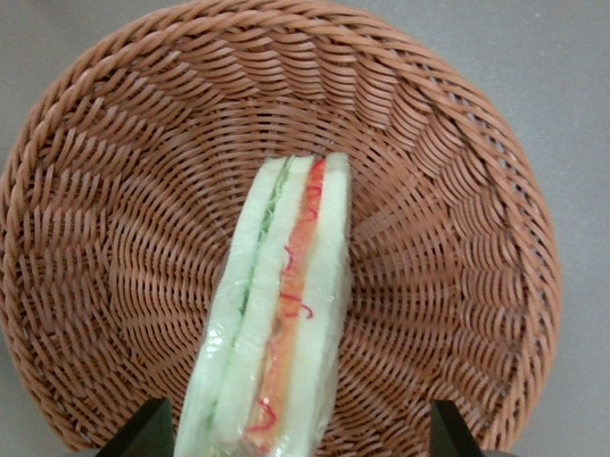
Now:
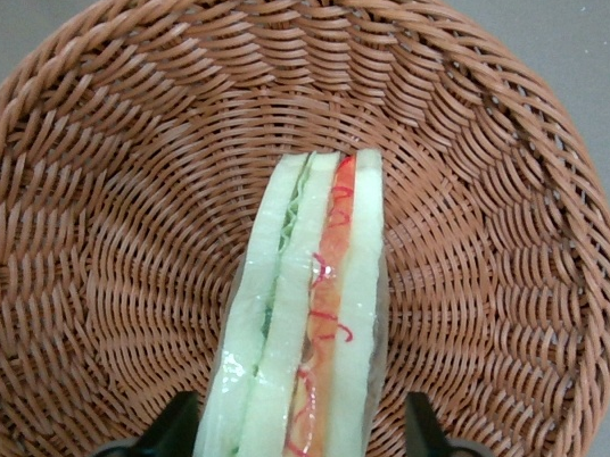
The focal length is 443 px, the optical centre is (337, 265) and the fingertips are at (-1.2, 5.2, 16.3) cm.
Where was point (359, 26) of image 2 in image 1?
[323, 48]
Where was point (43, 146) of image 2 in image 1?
[67, 157]
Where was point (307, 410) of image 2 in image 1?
[270, 372]
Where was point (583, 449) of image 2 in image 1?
[527, 411]
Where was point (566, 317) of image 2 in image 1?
[512, 297]
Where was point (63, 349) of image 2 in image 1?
[91, 327]
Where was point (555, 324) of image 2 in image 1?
[505, 303]
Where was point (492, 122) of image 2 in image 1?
[441, 127]
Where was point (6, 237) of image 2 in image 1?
[41, 234]
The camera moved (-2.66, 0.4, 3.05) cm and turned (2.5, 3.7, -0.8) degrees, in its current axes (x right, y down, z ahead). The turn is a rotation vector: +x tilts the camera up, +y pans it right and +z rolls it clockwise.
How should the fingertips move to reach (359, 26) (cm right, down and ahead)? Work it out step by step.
Match in image 1: (323, 48)
Lens distortion: small
Corrected for the turn = (323, 48) rotated by (-2.5, -3.7, 0.8) degrees = (298, 70)
Parallax in x = 298 - 359 = -61 px
Pixels from centre = 298 - 337 = -39 px
Depth = (focal length * move right - pixels from centre * move ahead) / parallax = (443 * (-2.66) - (-39) * 3.05) / (-61) = (-1178.38 - (-118.95)) / (-61) = -1059.43 / (-61) = 17.4 cm
Right of the camera = (x - centre x) * depth / focal length = (359 - 337) * 17.4 / 443 = 0.9 cm
Down from the camera = (y - centre y) * depth / focal length = (26 - 265) * 17.4 / 443 = -9.4 cm
Offset = (right, down, depth) - fingertips = (0.9, -9.4, 17.4) - (-1.2, 5.2, 16.3) = (2.1, -14.6, 1.1) cm
Would closing now pinch that exact spot? no
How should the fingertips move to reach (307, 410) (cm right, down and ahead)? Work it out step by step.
Match in image 1: (270, 372)
Lens distortion: small
Corrected for the turn = (270, 372) rotated by (-2.5, -3.7, 0.8) degrees = (238, 393)
Parallax in x = 238 - 307 = -69 px
Pixels from centre = 238 - 337 = -99 px
Depth = (focal length * move right - pixels from centre * move ahead) / parallax = (443 * (-2.66) - (-99) * 3.05) / (-69) = (-1178.38 - (-301.95)) / (-69) = -876.43 / (-69) = 12.7 cm
Right of the camera = (x - centre x) * depth / focal length = (307 - 337) * 12.7 / 443 = -0.9 cm
Down from the camera = (y - centre y) * depth / focal length = (410 - 265) * 12.7 / 443 = 4.2 cm
Offset = (right, down, depth) - fingertips = (-0.9, 4.2, 12.7) - (-1.2, 5.2, 16.3) = (0.3, -1.0, -3.6) cm
Would closing now pinch that exact spot? maybe
